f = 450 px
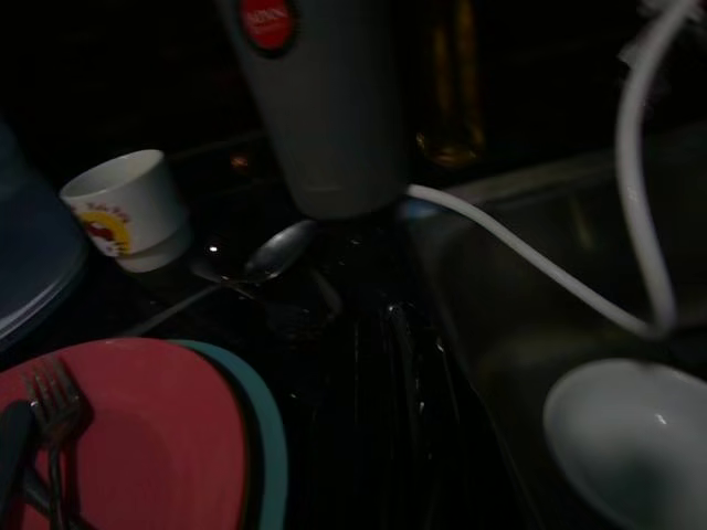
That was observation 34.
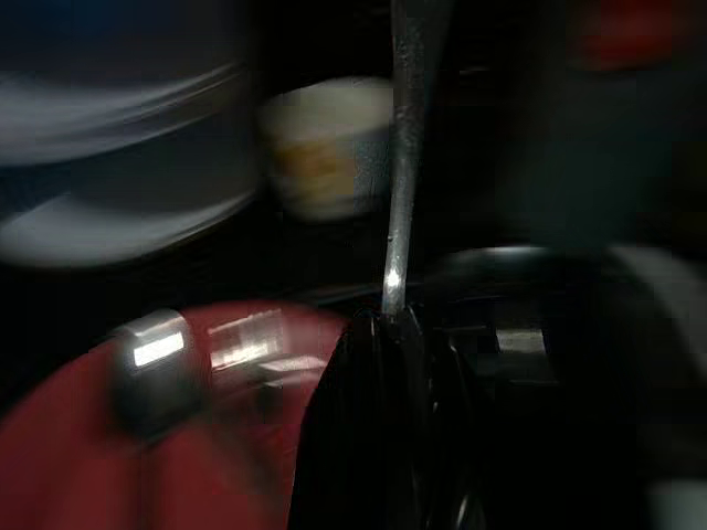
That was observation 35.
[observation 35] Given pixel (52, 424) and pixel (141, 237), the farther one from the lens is pixel (141, 237).
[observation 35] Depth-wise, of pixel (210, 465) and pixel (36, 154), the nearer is pixel (210, 465).
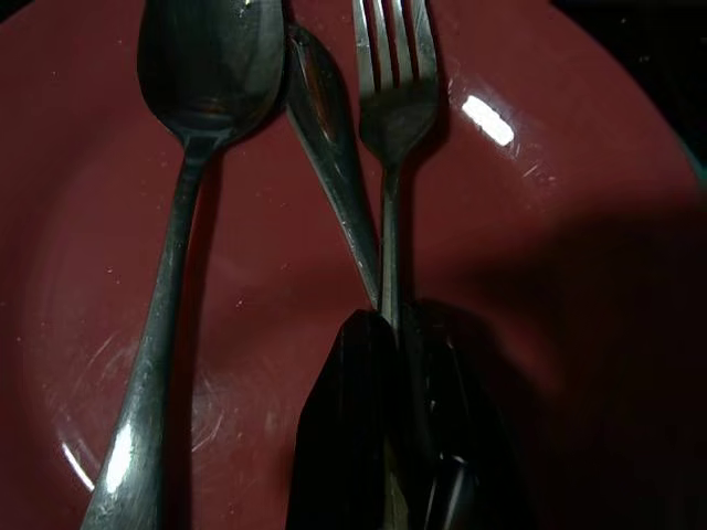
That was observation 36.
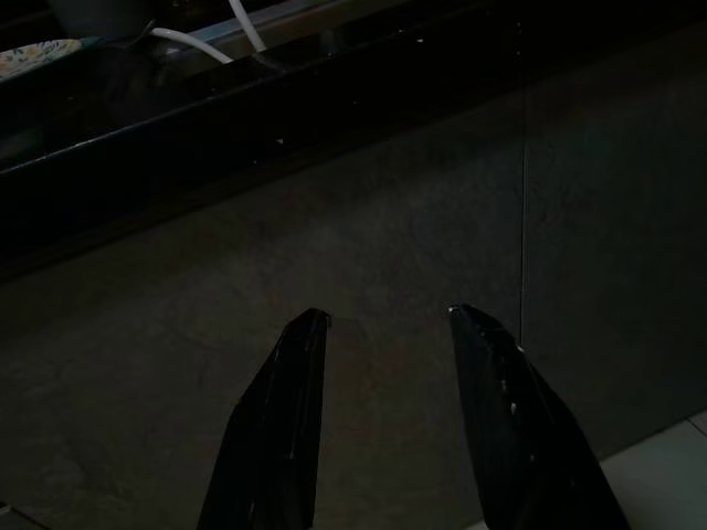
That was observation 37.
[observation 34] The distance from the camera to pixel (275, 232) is 14.6in.
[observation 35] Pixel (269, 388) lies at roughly 9.2in from the camera.
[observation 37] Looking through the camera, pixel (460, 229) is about 14.3in away.
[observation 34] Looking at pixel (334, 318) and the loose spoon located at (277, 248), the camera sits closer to pixel (334, 318).
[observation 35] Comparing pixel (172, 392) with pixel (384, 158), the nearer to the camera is pixel (172, 392).
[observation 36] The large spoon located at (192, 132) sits 4.4in from the camera.
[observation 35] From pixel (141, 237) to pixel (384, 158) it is 7.4in.
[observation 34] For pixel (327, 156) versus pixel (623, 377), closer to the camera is pixel (327, 156).
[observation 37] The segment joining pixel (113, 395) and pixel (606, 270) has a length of 18.5in.
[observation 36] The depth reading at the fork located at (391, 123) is 4.4in.
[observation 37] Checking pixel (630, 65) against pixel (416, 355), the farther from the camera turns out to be pixel (416, 355).
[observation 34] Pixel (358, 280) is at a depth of 11.9in.
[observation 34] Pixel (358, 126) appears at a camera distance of 12.8in.
